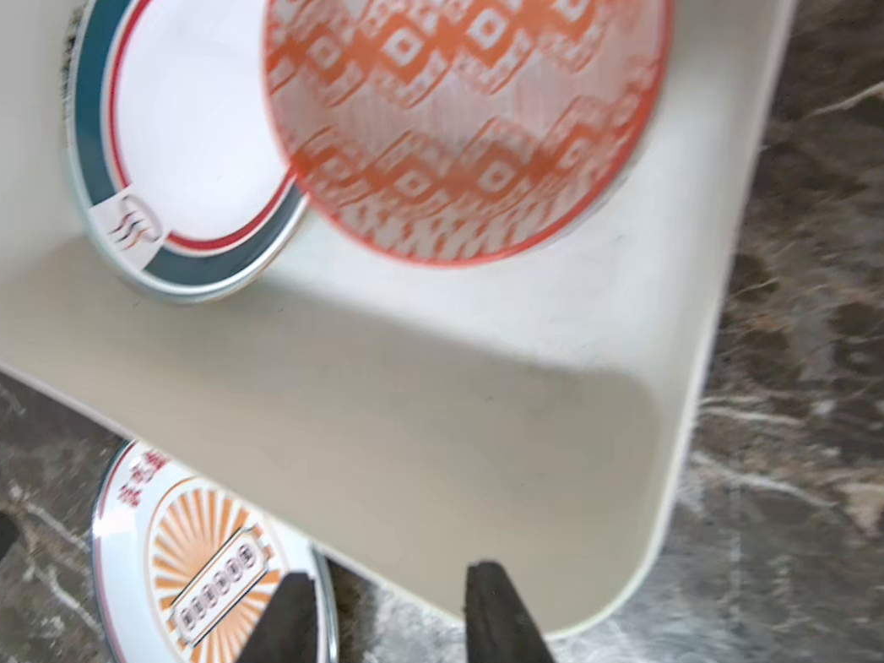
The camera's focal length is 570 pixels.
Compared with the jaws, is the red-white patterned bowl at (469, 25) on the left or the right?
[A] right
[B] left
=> A
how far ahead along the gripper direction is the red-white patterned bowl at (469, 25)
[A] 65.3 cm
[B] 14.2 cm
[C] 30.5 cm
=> B
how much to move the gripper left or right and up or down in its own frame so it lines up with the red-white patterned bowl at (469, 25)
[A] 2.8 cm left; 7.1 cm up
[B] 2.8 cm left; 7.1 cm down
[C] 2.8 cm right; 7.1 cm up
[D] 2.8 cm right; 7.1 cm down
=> C
